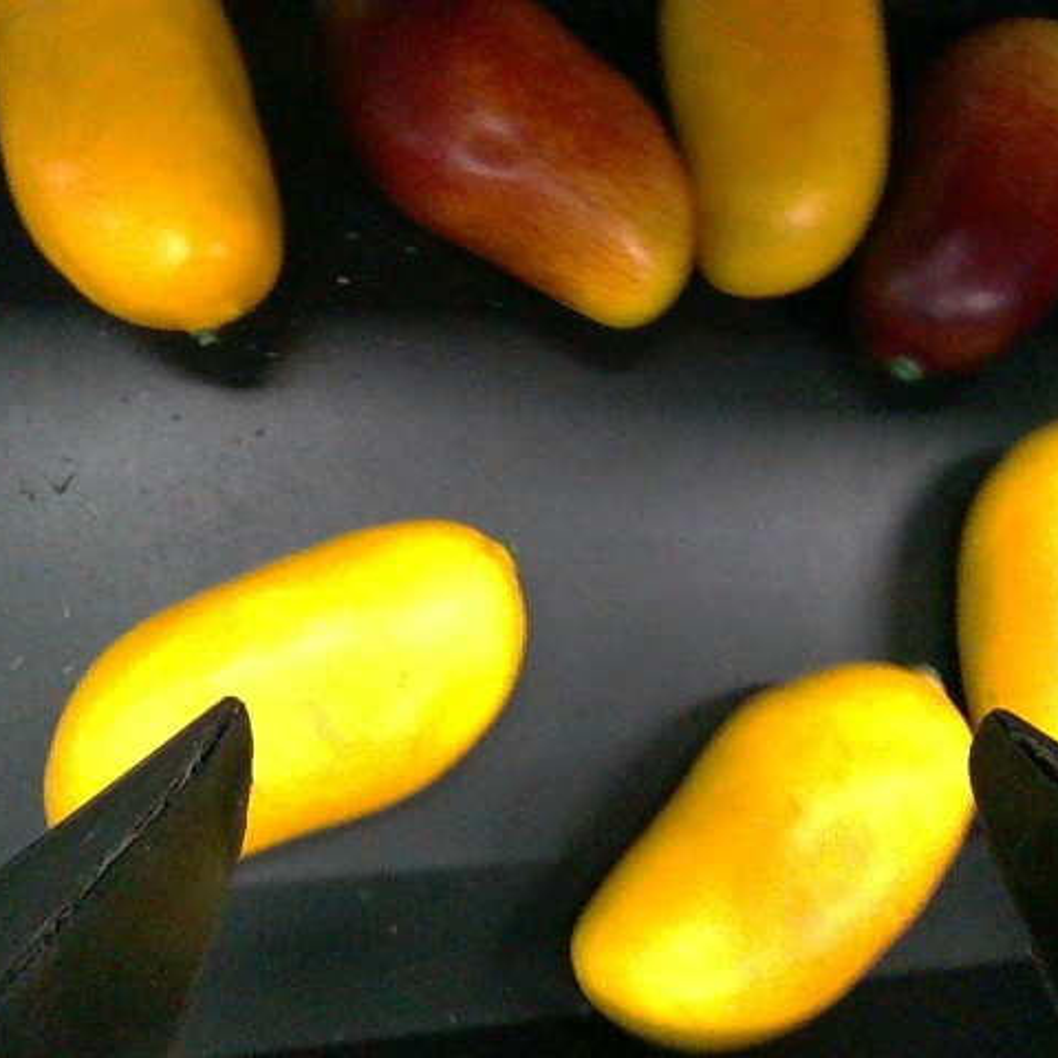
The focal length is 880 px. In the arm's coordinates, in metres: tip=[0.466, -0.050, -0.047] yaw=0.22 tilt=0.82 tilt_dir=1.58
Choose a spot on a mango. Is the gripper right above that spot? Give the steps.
Mango: at (781, 851)
Going straight down, the gripper lands at: (467, 759)
Gap right in the picture ≈ 0.073 m
Gap up in the picture ≈ -0.019 m
Picture right, in the arm's axes = (cos(yaw), sin(yaw)) = (cos(0.22), sin(0.22)) = (0.976, 0.218)
Picture up, in the arm's axes = (-sin(yaw), cos(yaw)) = (-0.218, 0.976)
Move = gap right * picture right + gap up * picture up = 0.073 * (0.976, 0.218) + (-0.019) * (-0.218, 0.976) = (0.075, -0.003) m
New position = tip + move = (0.466, -0.050) + (0.075, -0.003) = (0.541, -0.053) m
Length of the move = sqrt(0.075^2 + (-0.003)^2) = 0.075 m
Lined up (within 0.02 m)? 0.075 >= 0.02, so no
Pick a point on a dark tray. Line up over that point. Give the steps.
Dark tray: at (497, 441)
Going straight down, the gripper lands at: (467, 759)
Gap right in the picture ≈ 0.009 m
Gap up in the picture ≈ 0.091 m
Picture right, in the arm's axes = (cos(yaw), sin(yaw)) = (cos(0.22), sin(0.22)) = (0.976, 0.218)
Picture up, in the arm's axes = (-sin(yaw), cos(yaw)) = (-0.218, 0.976)
Move = gap right * picture right + gap up * picture up = 0.009 * (0.976, 0.218) + 0.091 * (-0.218, 0.976) = (-0.011, 0.091) m
New position = tip + move = (0.466, -0.050) + (-0.011, 0.091) = (0.455, 0.041) m
Length of the move = sqrt((-0.011)^2 + 0.091^2) = 0.092 m
Lined up already (within 0.02 m)? 0.092 >= 0.02, so no
